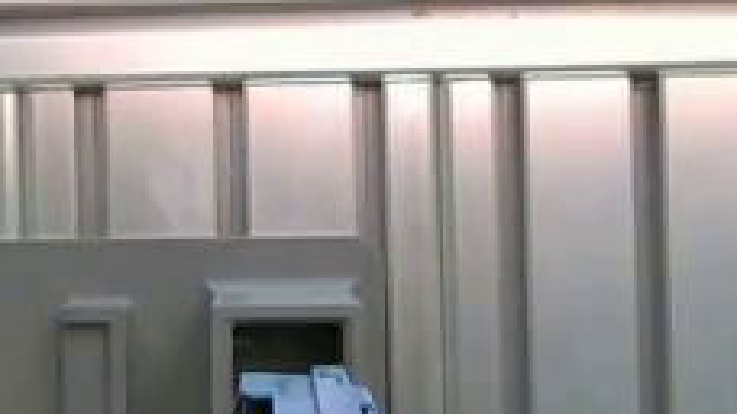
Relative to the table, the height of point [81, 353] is 15 mm.
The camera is 365 mm above the table.
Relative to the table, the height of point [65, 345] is 16 mm.
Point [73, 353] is 15 mm above the table.
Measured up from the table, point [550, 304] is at 0 mm.
